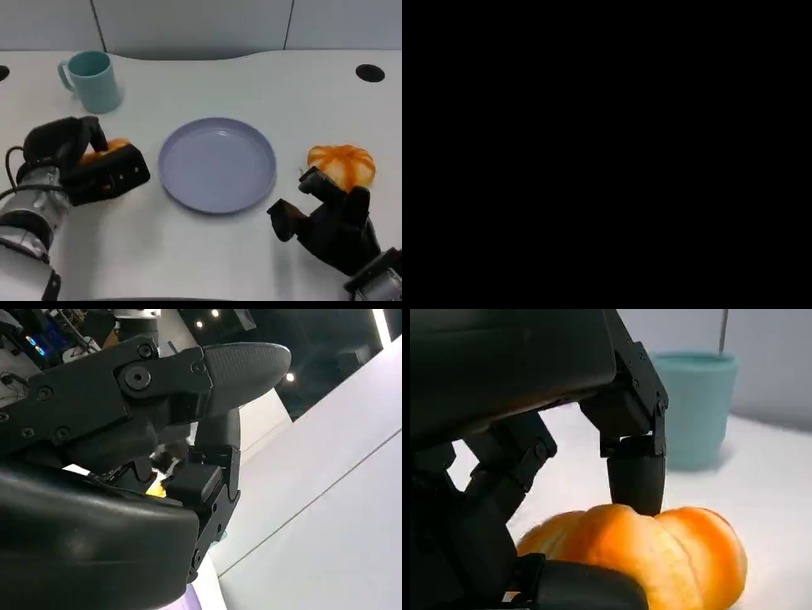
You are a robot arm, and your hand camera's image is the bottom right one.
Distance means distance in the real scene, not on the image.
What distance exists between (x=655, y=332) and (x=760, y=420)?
190mm

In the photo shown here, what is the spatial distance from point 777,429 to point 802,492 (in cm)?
14.1

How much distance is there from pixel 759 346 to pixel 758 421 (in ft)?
0.313

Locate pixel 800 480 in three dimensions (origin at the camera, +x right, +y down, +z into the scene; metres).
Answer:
(0.165, 0.018, 0.267)

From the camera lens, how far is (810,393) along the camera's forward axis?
0.362 meters

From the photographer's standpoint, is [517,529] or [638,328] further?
[638,328]

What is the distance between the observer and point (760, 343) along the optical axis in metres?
0.372

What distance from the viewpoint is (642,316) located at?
0.446 m

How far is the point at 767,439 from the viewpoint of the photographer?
1.126 ft

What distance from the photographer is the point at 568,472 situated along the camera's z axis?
299 millimetres

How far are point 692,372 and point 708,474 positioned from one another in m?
0.094

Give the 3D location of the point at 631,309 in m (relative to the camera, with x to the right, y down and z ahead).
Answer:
(0.030, -0.215, 0.450)

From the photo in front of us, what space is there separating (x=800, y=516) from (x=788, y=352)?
22.6 centimetres

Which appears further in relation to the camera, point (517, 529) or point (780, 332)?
point (780, 332)

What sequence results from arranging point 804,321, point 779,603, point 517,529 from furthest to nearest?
point 804,321, point 517,529, point 779,603

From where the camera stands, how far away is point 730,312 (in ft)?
1.242

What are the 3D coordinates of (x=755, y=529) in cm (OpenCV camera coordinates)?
(10.0, 4.9, 21.4)

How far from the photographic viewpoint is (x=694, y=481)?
0.901 feet

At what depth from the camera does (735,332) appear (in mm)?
385

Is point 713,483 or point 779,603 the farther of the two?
point 713,483

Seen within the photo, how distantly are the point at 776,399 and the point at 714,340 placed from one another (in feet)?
0.358

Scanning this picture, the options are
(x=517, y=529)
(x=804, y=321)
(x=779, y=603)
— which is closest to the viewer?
(x=779, y=603)

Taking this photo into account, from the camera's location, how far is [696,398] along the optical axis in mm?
257
